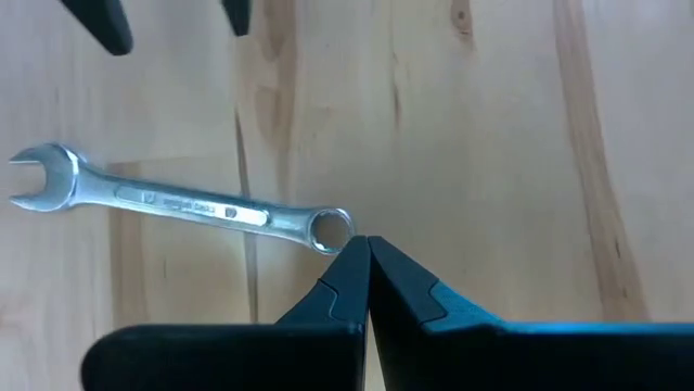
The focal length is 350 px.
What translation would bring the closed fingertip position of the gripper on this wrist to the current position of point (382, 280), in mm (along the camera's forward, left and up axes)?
(-28, 2, -2)

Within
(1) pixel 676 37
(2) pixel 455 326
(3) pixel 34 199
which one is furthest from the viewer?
(1) pixel 676 37

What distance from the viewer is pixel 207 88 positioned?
4.82 inches

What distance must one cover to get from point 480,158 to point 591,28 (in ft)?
0.223

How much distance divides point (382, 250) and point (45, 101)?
0.401 feet

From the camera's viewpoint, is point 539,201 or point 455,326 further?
point 539,201

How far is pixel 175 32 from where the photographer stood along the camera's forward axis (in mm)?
123

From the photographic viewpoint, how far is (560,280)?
127mm

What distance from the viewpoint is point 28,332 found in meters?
0.113

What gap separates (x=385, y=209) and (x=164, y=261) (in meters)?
0.077

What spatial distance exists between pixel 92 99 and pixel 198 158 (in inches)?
1.62

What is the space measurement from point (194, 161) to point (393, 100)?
0.237 feet

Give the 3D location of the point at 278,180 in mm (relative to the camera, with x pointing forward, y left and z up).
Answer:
(122, 23, 4)

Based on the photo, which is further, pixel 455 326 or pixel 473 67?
pixel 473 67

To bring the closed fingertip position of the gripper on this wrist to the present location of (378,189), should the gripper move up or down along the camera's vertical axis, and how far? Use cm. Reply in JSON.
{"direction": "up", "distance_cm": 2.0}

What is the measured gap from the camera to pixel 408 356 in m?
0.065

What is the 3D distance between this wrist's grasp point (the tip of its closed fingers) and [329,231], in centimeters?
2.1

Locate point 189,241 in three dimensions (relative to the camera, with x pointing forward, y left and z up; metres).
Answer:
(0.119, 0.053, -0.016)

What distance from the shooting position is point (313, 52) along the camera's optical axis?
12.6cm

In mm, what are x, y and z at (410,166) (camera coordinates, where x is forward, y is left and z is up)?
(126, -23, 9)

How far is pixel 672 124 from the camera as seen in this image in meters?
0.134

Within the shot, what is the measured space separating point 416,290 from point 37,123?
13.3cm

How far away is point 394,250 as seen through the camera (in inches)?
3.73

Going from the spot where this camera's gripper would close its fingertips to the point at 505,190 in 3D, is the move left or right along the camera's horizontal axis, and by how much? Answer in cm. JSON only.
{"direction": "right", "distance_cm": 4.7}

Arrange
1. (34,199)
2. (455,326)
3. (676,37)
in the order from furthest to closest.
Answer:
(676,37)
(34,199)
(455,326)

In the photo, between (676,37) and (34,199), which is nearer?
(34,199)

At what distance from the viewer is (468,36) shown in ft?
0.428
